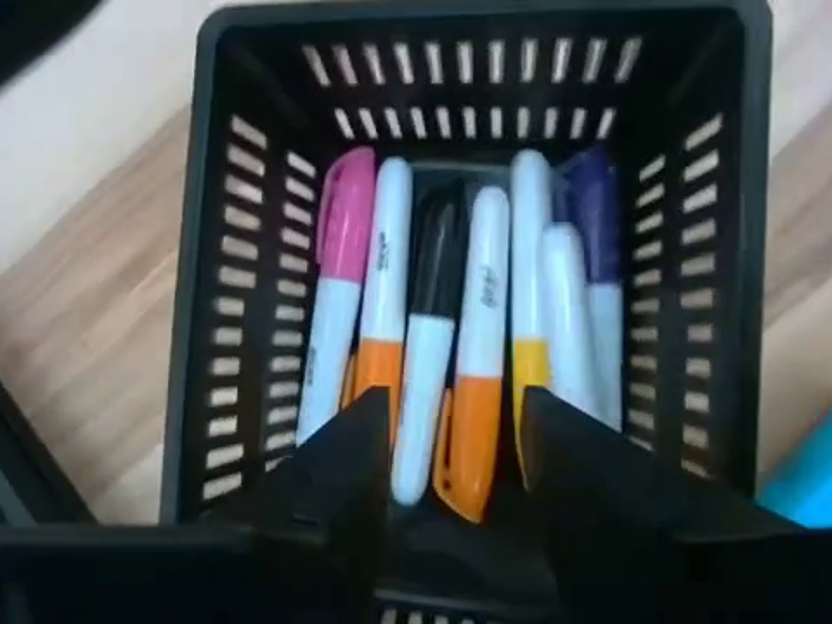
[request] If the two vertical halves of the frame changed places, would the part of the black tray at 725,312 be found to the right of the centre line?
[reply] no
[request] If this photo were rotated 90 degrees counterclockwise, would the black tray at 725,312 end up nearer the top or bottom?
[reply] top
